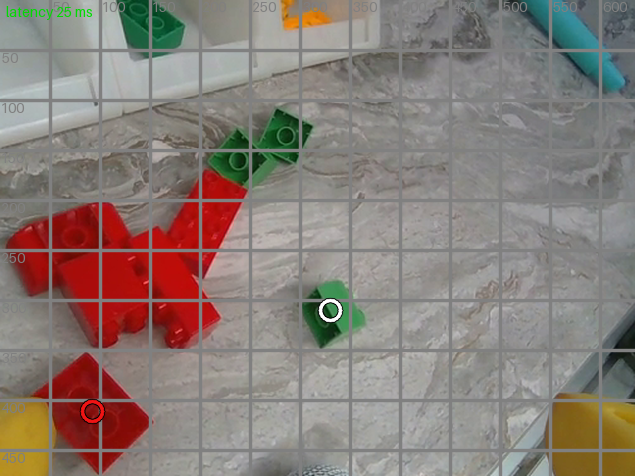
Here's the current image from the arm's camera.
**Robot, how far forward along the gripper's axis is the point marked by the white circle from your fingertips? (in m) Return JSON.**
{"estimate_m": 0.174}

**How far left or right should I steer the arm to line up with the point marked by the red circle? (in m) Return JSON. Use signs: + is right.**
{"right_m": -0.095}

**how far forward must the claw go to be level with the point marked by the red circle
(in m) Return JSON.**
{"estimate_m": 0.102}

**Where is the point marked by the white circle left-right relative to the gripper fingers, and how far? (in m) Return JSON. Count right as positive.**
{"right_m": 0.020}

